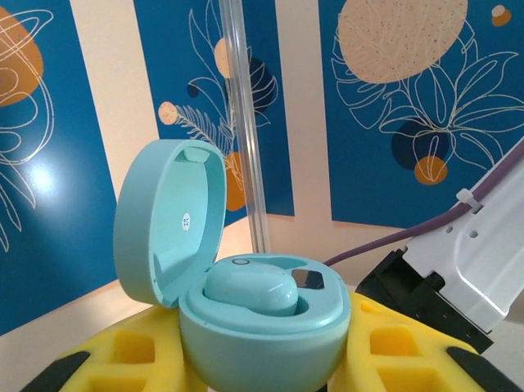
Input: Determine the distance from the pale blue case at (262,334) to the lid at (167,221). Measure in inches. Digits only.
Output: 1.6
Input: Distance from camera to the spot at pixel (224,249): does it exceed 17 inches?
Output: yes
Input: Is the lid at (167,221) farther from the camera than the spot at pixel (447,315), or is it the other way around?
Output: spot at pixel (447,315)
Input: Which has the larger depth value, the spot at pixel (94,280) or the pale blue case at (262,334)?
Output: spot at pixel (94,280)
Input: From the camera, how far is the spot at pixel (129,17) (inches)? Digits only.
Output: 24.7
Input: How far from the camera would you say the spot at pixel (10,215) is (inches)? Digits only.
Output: 19.3
